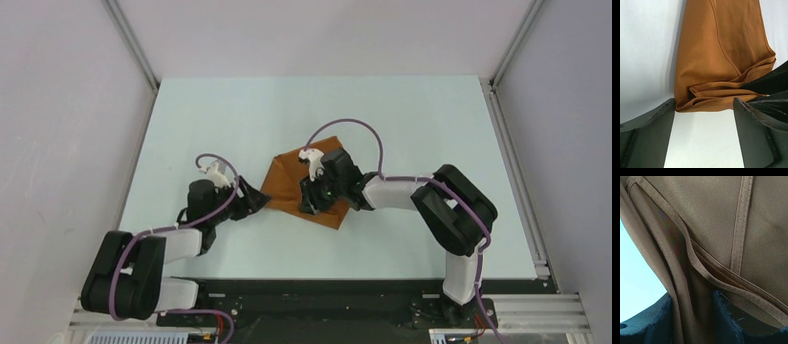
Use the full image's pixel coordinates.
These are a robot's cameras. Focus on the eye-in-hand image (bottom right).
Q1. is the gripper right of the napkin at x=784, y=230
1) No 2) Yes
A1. 1) No

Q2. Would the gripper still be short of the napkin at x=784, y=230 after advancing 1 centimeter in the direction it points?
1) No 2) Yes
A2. 2) Yes

